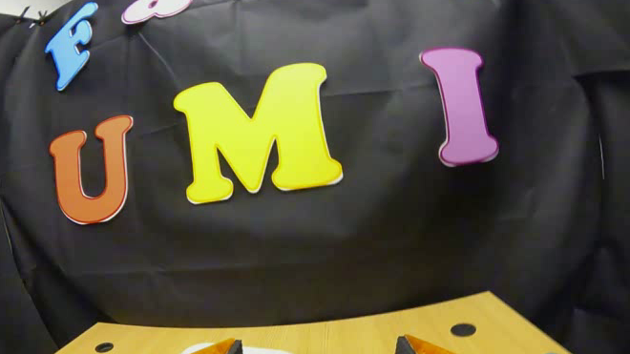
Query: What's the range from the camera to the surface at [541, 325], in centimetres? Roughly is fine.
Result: 54
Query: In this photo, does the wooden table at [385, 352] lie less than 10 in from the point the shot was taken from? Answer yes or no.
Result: no
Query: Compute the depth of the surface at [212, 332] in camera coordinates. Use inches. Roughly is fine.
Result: 22
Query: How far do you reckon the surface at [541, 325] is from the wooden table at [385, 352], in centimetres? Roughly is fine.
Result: 50
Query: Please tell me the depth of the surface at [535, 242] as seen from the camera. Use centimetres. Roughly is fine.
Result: 55
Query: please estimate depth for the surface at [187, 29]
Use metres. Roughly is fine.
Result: 0.60
